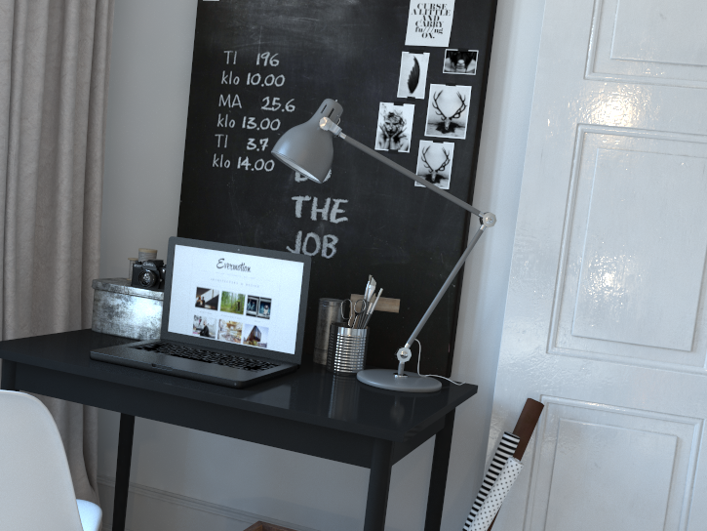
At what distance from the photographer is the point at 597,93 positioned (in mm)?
2231

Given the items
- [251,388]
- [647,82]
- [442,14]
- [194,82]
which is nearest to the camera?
[251,388]

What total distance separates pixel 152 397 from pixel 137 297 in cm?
51

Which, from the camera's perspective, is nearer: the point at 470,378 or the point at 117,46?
the point at 470,378

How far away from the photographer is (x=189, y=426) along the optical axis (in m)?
2.04

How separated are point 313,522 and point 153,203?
3.86 ft

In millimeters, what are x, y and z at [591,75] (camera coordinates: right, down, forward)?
(611, -486, 2234)

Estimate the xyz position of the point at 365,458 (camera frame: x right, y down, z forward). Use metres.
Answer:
(0.03, 0.42, 1.88)

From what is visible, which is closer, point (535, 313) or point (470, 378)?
point (535, 313)

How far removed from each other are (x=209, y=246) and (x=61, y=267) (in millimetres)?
563

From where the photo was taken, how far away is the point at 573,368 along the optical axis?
2.27 m

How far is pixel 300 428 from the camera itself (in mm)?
1935

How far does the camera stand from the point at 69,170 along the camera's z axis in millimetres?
2663

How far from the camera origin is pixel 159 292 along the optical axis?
248 centimetres

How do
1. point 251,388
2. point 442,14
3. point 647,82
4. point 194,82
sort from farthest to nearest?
point 194,82, point 442,14, point 647,82, point 251,388

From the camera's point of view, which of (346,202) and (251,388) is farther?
(346,202)

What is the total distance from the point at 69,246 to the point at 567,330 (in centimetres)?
151

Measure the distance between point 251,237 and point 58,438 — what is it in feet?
3.91

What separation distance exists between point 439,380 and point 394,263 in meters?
0.38

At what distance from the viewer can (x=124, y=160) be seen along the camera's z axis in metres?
2.96

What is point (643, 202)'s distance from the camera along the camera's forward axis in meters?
2.22

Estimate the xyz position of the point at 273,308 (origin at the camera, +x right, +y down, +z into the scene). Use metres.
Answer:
(-0.22, 0.12, 2.33)

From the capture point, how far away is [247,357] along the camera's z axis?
2.32 meters
